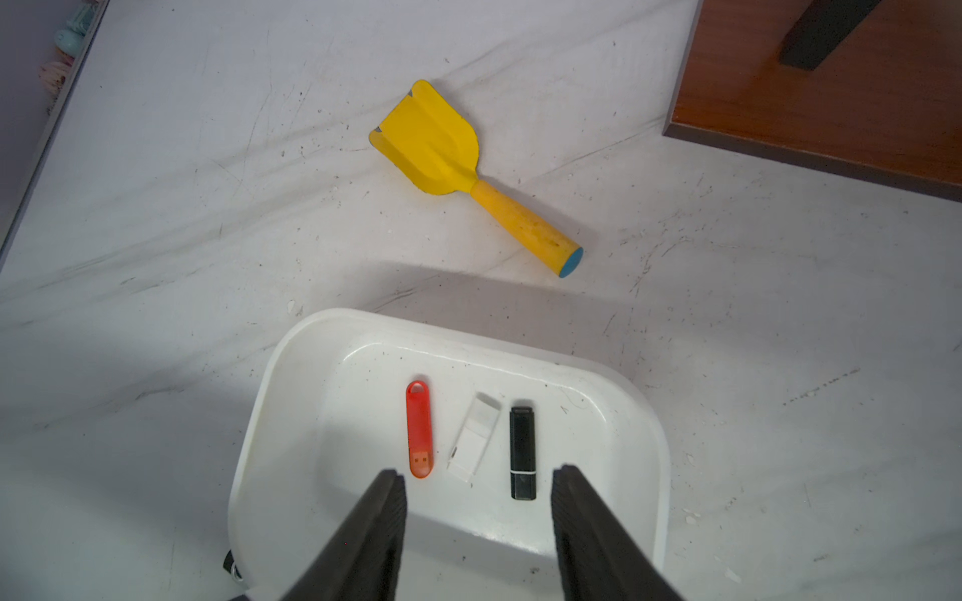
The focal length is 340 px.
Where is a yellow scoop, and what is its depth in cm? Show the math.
Location: (426, 136)
Opposite edges: (394, 108), (570, 272)
Span in pixels = sqrt((570 - 394)**2 + (272 - 108)**2) = 241 px
Physical span ~ 20.2 cm
Distance from the camera = focal length * physical span / span in pixels = 340 * 20.2 / 241 = 28.5 cm
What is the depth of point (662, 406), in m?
0.240
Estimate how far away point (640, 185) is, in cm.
27.2
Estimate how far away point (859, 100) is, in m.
0.242
